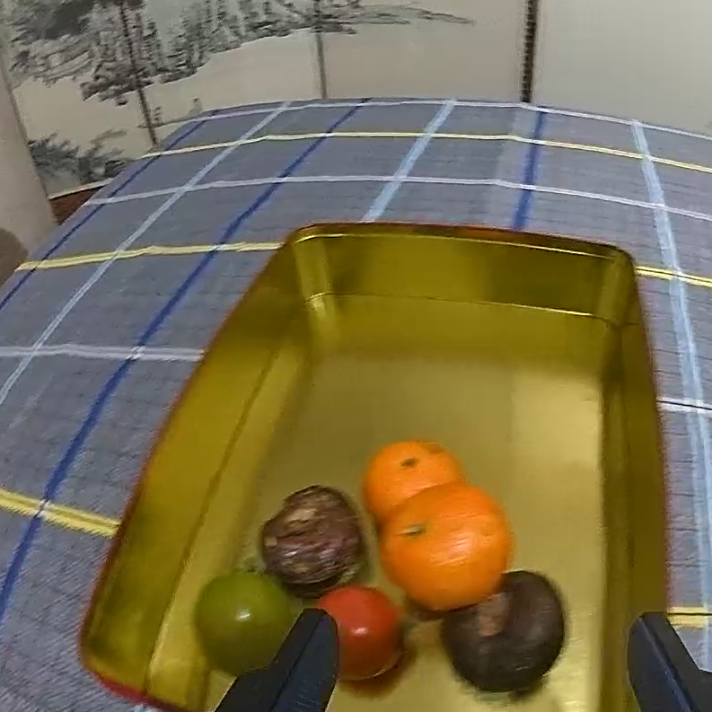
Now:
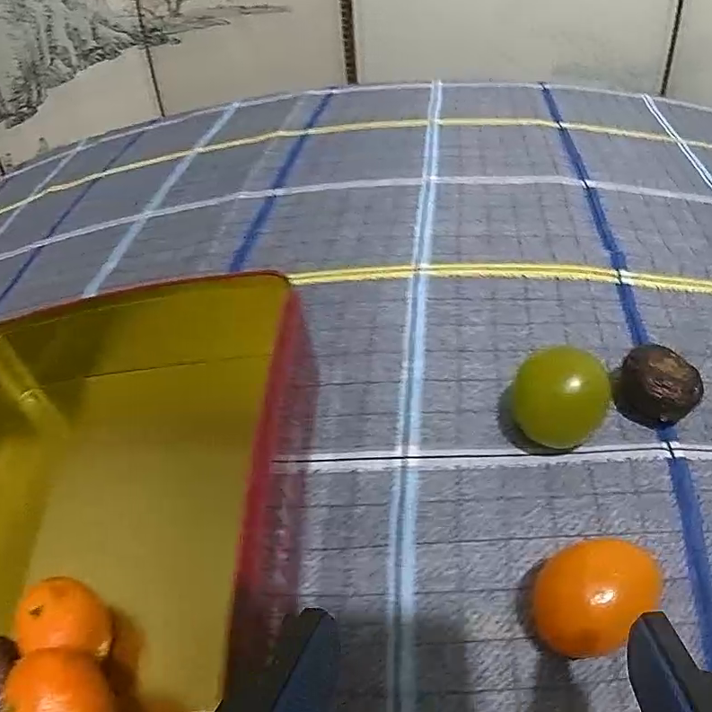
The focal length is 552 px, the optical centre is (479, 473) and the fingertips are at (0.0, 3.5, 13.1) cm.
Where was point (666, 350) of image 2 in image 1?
out of view
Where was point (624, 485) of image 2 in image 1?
out of view
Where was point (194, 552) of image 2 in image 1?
[508, 451]
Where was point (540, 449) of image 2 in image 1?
out of view
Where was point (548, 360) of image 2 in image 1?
out of view
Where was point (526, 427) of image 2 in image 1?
out of view
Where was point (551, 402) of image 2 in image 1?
out of view
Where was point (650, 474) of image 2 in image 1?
out of view
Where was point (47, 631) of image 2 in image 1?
[422, 480]
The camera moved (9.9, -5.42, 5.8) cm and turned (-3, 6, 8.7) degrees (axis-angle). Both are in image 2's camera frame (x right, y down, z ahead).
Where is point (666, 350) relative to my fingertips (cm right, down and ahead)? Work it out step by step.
In image 1: out of view, so can't triangulate
Estimated depth ≈ 21.2 cm
Right of the camera ≈ 7.6 cm
Down from the camera ≈ -5.0 cm
Offset = (right, down, depth) - fingertips = (7.6, -5.0, 21.2) - (0.0, 3.5, 13.1) = (7.6, -8.5, 8.1) cm
Would the fingertips close on that exact spot? no
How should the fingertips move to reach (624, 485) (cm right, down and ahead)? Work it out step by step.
In image 1: out of view, so can't triangulate
Estimated depth ≈ 19.9 cm
Right of the camera = (x - centre x) · depth / focal length = (624 - 479) · 19.9 / 552 = 5.2 cm
Down from the camera = (y - centre y) · depth / focal length = (485 - 473) · 19.9 / 552 = 0.4 cm
Offset = (right, down, depth) - fingertips = (5.2, 0.4, 19.9) - (0.0, 3.5, 13.1) = (5.2, -3.1, 6.8) cm
Would the fingertips close on that exact spot? no
